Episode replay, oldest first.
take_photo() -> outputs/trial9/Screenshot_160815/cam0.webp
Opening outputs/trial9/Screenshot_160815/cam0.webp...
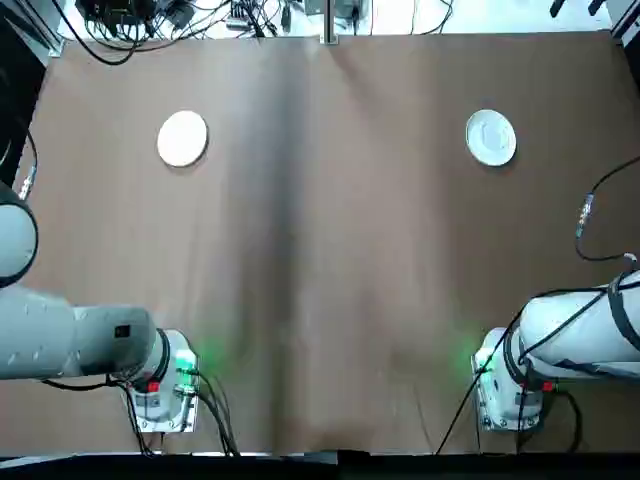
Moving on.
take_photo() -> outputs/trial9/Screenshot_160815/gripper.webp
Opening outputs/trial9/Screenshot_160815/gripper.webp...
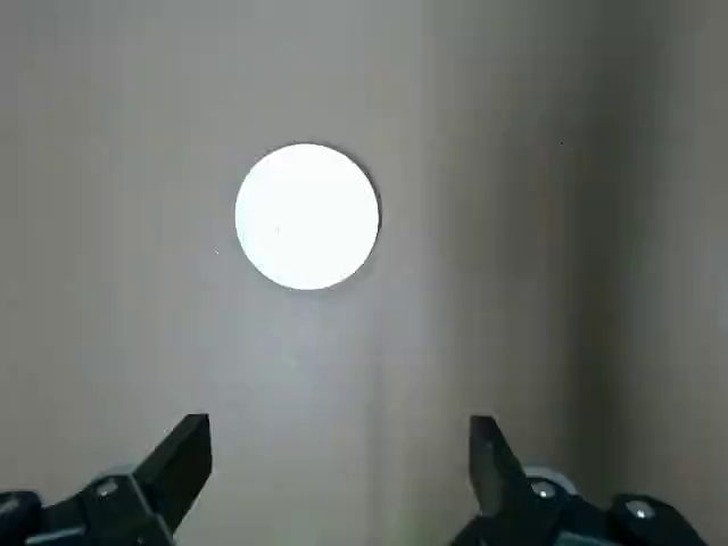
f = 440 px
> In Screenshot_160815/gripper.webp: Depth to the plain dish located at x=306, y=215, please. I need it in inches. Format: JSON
{"estimate_in": 22.9}
